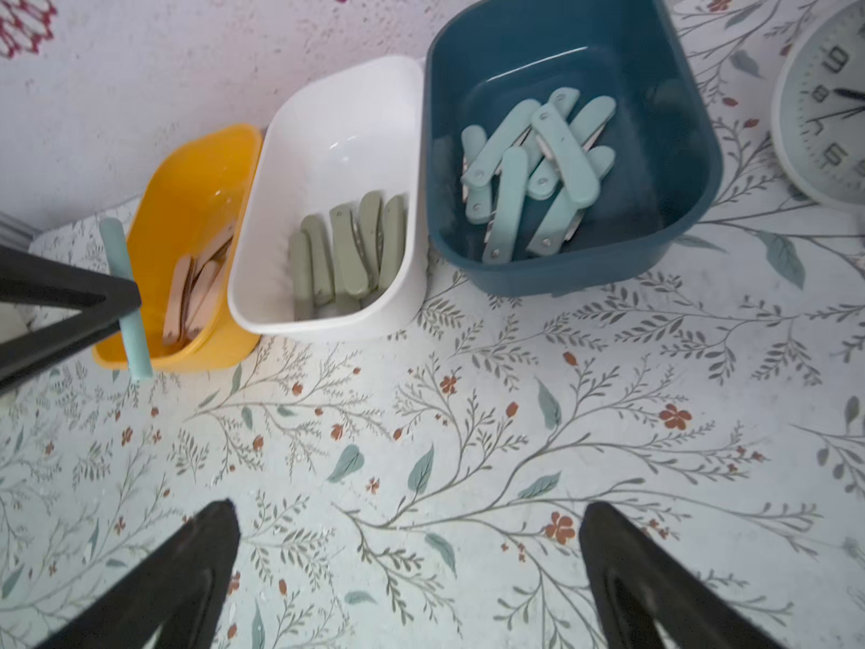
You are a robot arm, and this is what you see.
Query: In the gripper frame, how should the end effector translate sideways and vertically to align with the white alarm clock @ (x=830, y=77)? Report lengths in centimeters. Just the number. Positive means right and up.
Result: 22.5, 10.9
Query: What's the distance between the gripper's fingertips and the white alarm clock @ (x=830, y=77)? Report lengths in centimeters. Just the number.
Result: 30.1
